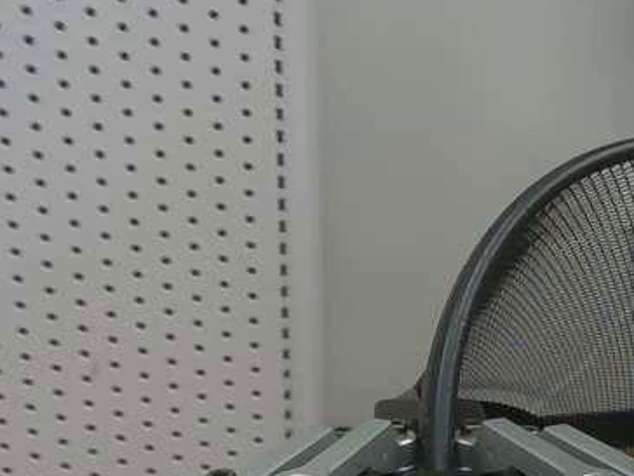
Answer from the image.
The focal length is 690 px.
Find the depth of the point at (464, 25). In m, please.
0.923 m.
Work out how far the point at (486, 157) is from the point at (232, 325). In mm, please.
630 mm.
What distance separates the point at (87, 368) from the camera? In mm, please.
422 mm.
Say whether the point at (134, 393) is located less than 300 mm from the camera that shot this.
No.
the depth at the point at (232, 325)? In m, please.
0.423 m.
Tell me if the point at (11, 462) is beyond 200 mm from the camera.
Yes.
